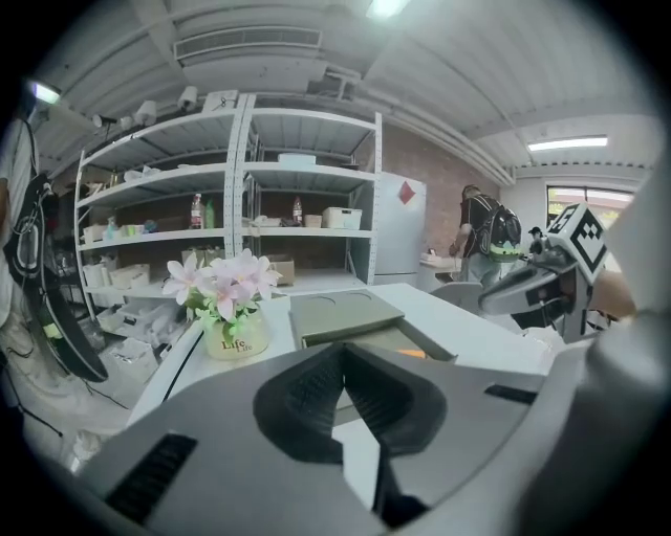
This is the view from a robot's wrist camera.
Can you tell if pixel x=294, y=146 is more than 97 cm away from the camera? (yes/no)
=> yes
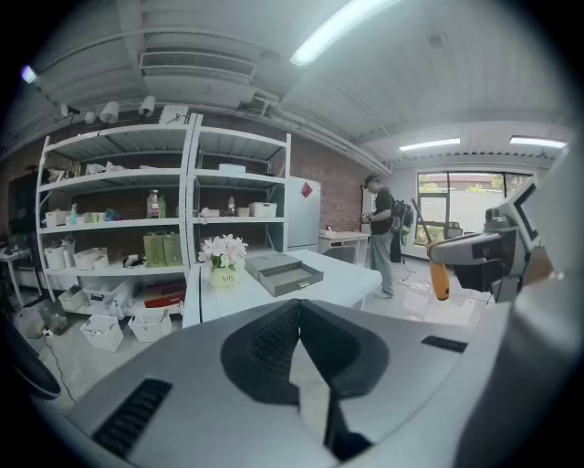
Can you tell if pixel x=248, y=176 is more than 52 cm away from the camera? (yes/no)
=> yes
